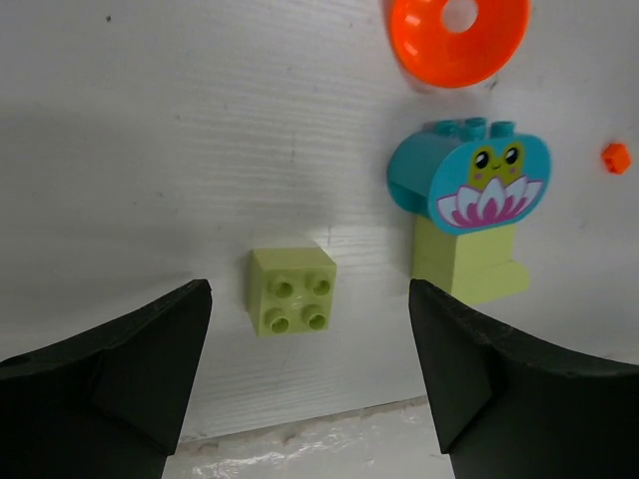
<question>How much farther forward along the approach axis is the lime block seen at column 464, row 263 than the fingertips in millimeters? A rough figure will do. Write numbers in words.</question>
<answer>Eighteen millimetres</answer>
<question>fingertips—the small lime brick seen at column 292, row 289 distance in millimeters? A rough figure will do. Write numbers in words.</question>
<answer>Seven millimetres</answer>
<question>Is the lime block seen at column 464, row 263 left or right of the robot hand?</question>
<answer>Right</answer>
